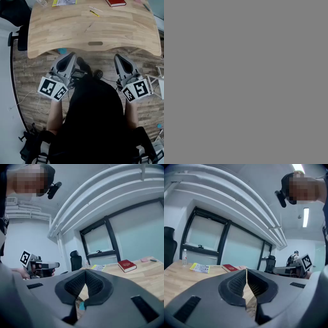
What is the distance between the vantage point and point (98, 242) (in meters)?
1.338

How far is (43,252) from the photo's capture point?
148.9 centimetres

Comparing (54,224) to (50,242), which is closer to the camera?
(54,224)

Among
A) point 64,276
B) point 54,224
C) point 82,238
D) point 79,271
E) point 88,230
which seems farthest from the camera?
point 82,238

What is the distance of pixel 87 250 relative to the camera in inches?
62.16

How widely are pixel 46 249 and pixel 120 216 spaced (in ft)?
8.329

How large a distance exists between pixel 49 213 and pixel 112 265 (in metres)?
2.872

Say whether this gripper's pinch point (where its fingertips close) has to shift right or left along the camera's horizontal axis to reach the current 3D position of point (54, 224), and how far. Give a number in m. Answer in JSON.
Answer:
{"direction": "left", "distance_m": 0.770}

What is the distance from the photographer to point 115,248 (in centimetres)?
96.1

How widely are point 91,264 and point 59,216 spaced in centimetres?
167.7

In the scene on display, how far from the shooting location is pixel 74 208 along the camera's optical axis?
851 mm

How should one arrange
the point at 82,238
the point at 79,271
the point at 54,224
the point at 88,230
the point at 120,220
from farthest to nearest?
the point at 82,238, the point at 88,230, the point at 54,224, the point at 120,220, the point at 79,271

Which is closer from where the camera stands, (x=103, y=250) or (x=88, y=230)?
(x=103, y=250)

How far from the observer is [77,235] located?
5.086 feet

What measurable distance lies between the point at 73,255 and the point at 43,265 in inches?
51.08

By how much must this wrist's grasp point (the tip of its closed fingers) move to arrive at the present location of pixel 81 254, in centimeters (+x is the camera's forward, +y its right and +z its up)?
(134.6, -1.8, -19.9)

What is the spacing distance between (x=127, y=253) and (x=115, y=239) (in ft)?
1.518

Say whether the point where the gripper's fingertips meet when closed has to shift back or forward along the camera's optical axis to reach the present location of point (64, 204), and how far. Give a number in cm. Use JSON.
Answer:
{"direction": "forward", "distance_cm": 64.3}

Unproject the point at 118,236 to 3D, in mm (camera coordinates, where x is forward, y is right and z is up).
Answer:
(971, 880, 229)

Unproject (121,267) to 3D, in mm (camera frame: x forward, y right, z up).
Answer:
(496, 532, -294)

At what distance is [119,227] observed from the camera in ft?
3.029

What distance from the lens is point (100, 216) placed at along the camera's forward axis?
3.280ft

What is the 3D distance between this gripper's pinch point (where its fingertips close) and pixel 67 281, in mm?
58

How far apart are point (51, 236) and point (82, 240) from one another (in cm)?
135.2

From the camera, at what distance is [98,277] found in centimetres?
6.6

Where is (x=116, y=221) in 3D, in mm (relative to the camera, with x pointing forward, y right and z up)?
(940, 854, 604)

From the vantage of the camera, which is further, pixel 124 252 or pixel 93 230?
pixel 93 230
